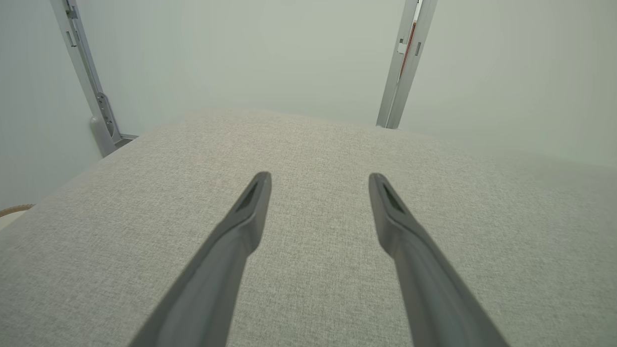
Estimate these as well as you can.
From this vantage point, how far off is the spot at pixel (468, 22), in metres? 0.612 m
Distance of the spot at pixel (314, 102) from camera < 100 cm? yep
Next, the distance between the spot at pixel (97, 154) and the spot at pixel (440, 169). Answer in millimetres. 888 mm
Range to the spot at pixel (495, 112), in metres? 0.727 m
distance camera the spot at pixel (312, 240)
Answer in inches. 9.2 in
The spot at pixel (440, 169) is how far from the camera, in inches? 13.6 in
